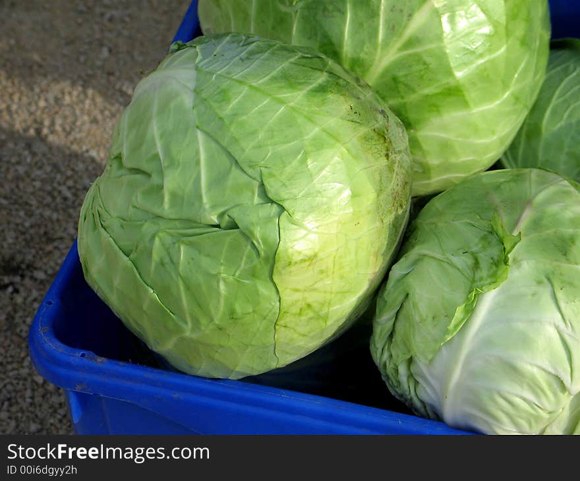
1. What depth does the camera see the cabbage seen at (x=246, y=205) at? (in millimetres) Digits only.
565
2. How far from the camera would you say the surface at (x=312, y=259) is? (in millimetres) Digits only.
572
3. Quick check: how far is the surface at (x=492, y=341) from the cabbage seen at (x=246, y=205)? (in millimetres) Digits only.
162
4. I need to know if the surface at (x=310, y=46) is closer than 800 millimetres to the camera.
Yes
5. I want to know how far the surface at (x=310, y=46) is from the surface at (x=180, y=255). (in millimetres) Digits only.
162
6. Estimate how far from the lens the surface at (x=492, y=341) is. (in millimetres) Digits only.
587
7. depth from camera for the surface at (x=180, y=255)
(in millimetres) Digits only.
575
